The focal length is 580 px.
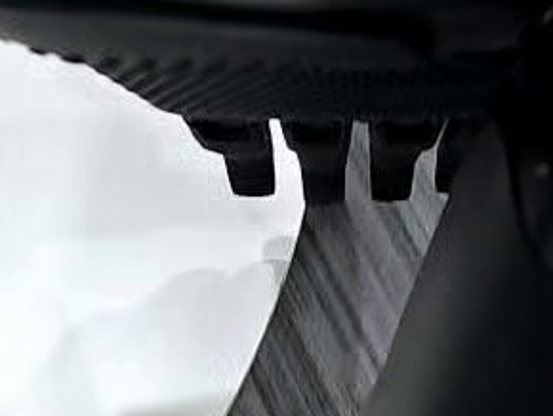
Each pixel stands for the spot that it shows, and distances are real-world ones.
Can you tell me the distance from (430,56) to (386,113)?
1.9 centimetres

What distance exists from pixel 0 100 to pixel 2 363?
11.3 cm

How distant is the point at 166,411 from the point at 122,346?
0.104 ft

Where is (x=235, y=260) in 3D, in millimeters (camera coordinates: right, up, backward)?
(-17, -24, -255)

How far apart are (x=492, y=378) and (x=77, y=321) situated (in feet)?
0.72

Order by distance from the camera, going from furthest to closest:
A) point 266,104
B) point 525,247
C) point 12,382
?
point 12,382 → point 266,104 → point 525,247

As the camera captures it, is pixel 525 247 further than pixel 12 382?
No

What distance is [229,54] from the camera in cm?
6.1

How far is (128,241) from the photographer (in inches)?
10.04

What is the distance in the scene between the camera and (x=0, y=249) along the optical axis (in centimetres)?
25.2

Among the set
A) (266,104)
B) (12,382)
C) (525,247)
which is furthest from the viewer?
(12,382)

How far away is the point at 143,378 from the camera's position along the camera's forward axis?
0.772 ft

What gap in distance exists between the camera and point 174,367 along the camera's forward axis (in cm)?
23.8

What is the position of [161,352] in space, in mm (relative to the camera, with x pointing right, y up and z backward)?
(-46, -60, -239)

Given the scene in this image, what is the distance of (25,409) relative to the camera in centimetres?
23.0

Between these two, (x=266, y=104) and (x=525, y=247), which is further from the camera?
(x=266, y=104)

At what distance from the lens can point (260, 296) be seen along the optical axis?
0.25 meters

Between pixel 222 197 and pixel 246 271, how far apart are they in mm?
35

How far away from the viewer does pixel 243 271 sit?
253 mm

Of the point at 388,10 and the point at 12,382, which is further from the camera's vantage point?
the point at 12,382

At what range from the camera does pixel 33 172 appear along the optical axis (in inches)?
10.39

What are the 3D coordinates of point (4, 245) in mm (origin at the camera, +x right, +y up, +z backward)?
(-108, -17, -252)

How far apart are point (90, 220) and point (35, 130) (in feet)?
0.15
